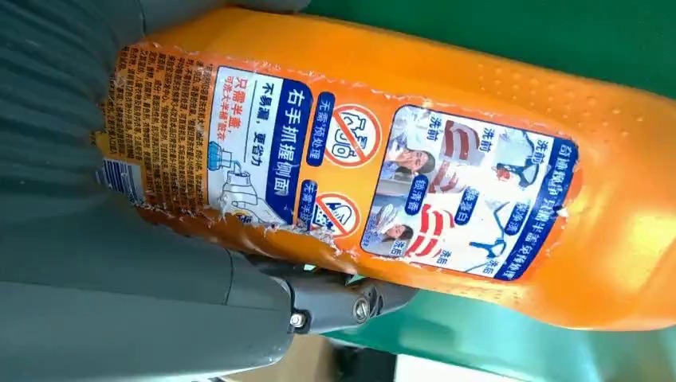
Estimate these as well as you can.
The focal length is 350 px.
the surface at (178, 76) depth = 93 millimeters
